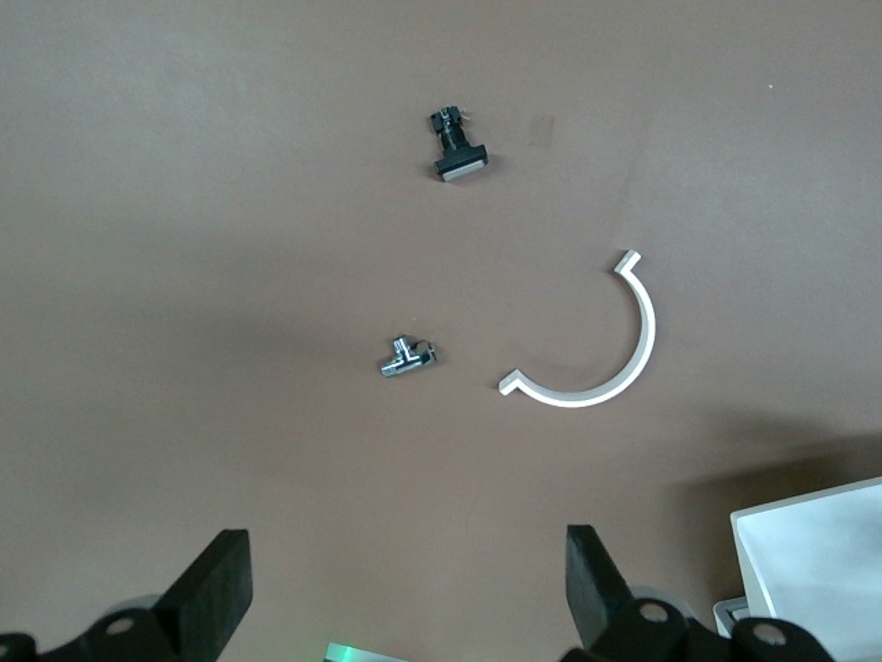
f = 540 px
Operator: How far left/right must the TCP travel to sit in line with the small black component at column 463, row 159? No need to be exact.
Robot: 1 inch to the right
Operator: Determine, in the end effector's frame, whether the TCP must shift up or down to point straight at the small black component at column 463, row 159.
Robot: Up
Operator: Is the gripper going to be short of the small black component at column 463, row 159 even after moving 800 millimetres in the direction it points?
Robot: No
